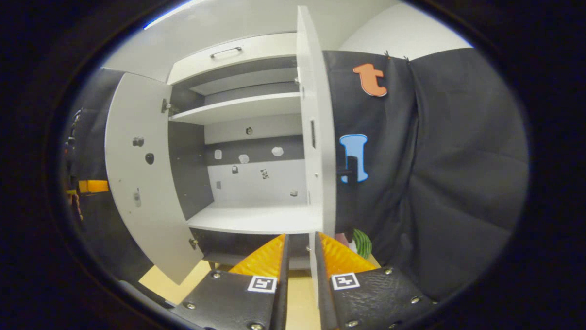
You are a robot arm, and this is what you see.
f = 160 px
pixel 257,182 z distance from camera: 709mm.
pixel 230,117 depth value: 606mm.
closer to camera (pixel 363,225 vs pixel 323,184): Pixel 323,184.
pixel 376,254 distance from lens: 767mm.
